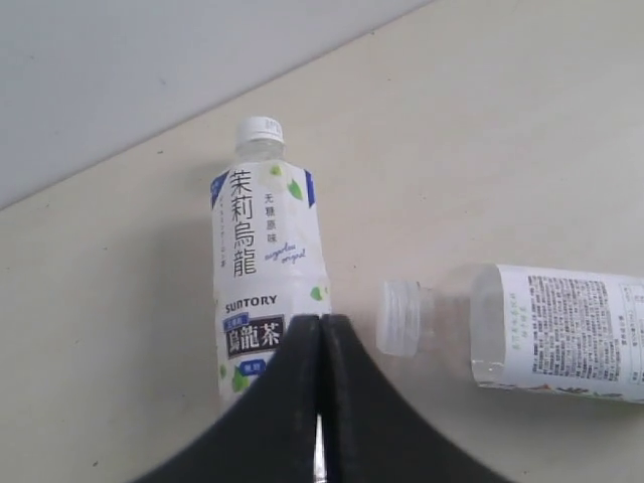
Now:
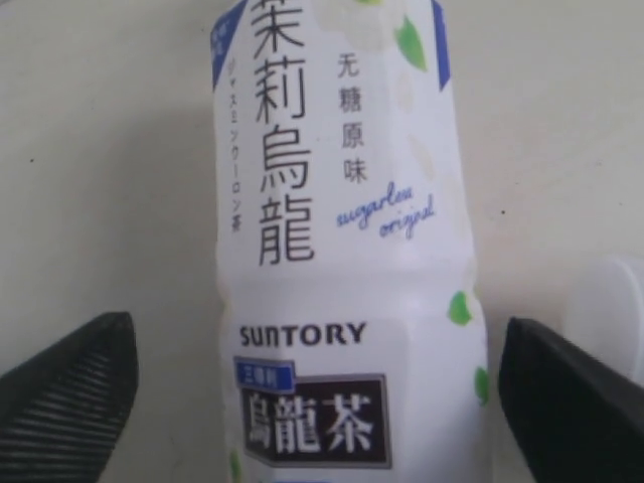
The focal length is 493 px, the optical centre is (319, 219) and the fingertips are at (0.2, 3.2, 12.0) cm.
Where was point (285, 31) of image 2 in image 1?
[243, 186]
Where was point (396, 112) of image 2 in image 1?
[289, 216]
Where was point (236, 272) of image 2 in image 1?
[223, 283]
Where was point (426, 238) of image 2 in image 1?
[301, 264]
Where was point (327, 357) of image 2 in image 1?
[261, 309]
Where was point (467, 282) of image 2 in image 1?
[320, 284]
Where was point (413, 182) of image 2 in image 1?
[295, 243]
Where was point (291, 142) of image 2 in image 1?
[246, 228]
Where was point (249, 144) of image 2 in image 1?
[228, 231]
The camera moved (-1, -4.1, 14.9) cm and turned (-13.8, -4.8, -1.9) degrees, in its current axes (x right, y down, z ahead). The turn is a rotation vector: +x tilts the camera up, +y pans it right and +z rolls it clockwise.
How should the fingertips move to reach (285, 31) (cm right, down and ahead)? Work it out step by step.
Same point in image 1: (243, 186)
Lens distortion: small
Without the rotation = (243, 186) rotated by (13.8, 4.8, 1.9) degrees = (286, 61)
Parallax in y = 61 - 31 = 30 px
Pixels from centre = 61 - 219 = -158 px
Depth = (focal length · move down - pixels from centre · move ahead) / parallax = (493 · (-4.1) - (-158) · 14.9) / 30 = (-2021.3 - (-2354.2)) / 30 = 332.9 / 30 = 11.1 cm
Right of the camera = (x - centre x) · depth / focal length = (285 - 319) · 11.1 / 493 = -0.8 cm
Down from the camera = (y - centre y) · depth / focal length = (31 - 219) · 11.1 / 493 = -4.2 cm
Offset = (right, down, depth) - fingertips = (-0.8, -4.2, 11.1) - (0.2, 3.2, 12.0) = (-1.0, -7.4, -0.9) cm
Would closing now pinch that exact spot? no
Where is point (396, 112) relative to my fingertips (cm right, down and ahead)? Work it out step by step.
Same point in image 1: (289, 216)
Lens distortion: small
Without the rotation = (289, 216) rotated by (13.8, 4.8, 1.9) degrees = (332, 94)
Parallax in x = 332 - 396 = -64 px
Pixels from centre = 332 - 319 = 13 px
Depth = (focal length · move right - pixels from centre · move ahead) / parallax = (493 · (-1) - 13 · 14.9) / (-64) = (-493 - 193.7) / (-64) = -686.7 / (-64) = 10.7 cm
Right of the camera = (x - centre x) · depth / focal length = (396 - 319) · 10.7 / 493 = 1.7 cm
Down from the camera = (y - centre y) · depth / focal length = (112 - 219) · 10.7 / 493 = -2.3 cm
Offset = (right, down, depth) - fingertips = (1.7, -2.3, 10.7) - (0.2, 3.2, 12.0) = (1.5, -5.5, -1.3) cm
Would closing now pinch that exact spot? no
